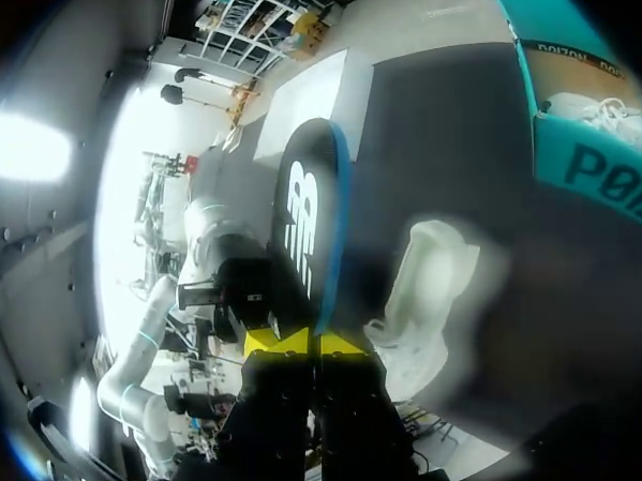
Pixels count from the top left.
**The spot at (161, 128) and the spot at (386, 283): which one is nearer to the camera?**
The spot at (386, 283) is nearer the lens.

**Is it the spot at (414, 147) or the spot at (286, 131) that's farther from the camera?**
That would be the spot at (286, 131).

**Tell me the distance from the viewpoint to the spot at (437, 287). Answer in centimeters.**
Around 26.3 cm.

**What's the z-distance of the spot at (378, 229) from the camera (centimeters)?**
Looks like 42.0 cm.

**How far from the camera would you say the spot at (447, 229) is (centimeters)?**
23.6 cm or so.

